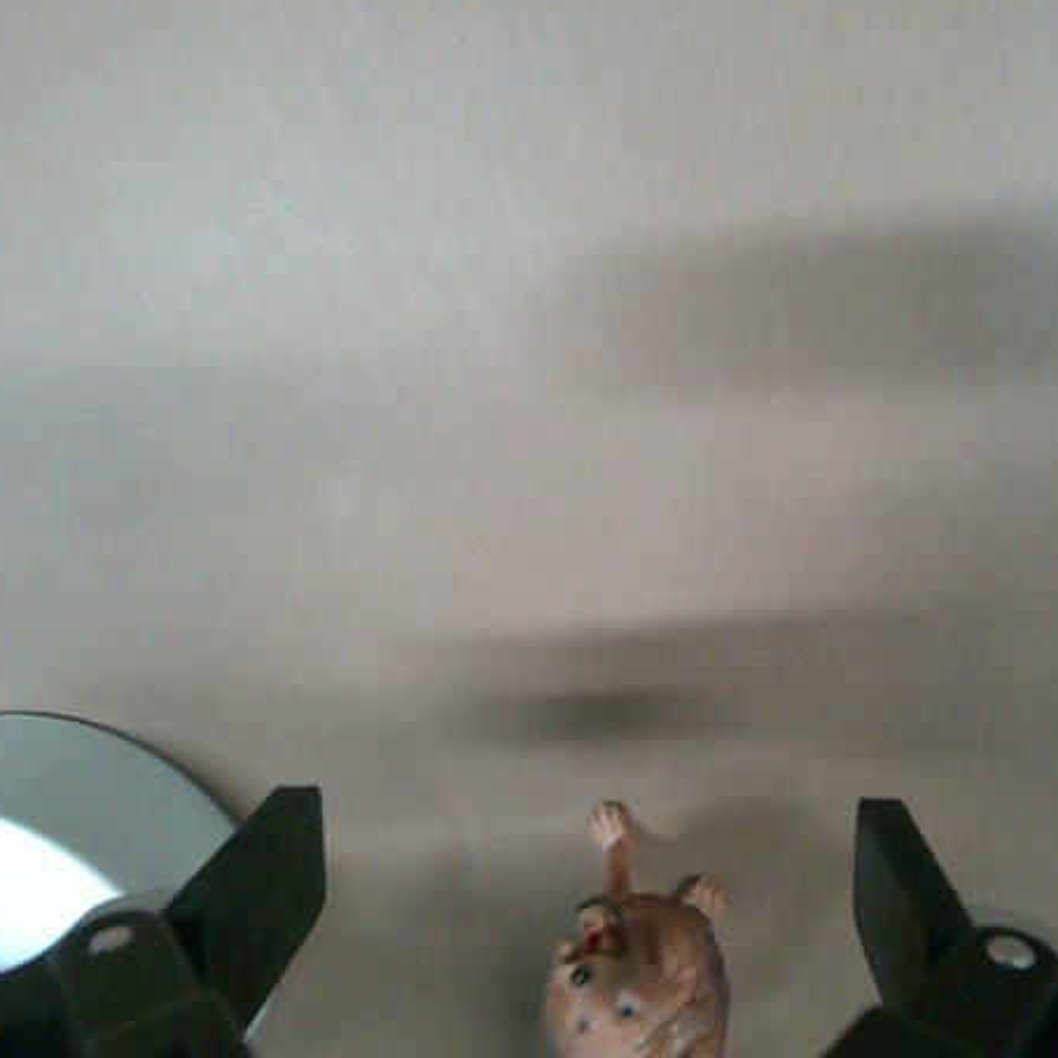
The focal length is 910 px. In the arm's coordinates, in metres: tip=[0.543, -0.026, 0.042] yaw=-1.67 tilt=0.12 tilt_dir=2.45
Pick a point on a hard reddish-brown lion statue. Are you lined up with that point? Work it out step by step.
Hard reddish-brown lion statue: pixel (641, 965)
Spot straight below the gripper: (616, 737)
Error right in the image ≈ 0.009 m
Error up in the image ≈ -0.013 m
Image right, in the arm's axes = (cos(yaw), sin(yaw)) = (cos(-1.67), sin(-1.67)) = (-0.099, -0.995)
Image up, in the arm's axes = (-sin(yaw), cos(yaw)) = (0.995, -0.099)
Move = error right × image right + error up × image up = 0.009 × (-0.099, -0.995) + (-0.013) × (0.995, -0.099) = (-0.014, -0.008) m
Goal = tip + move = (0.543, -0.026) + (-0.014, -0.008) = (0.529, -0.034) m
Distance to move = √((-0.014)² + (-0.008)²) = 0.016 m
Lined up (within 0.02 m)? 0.016 < 0.02, so yes
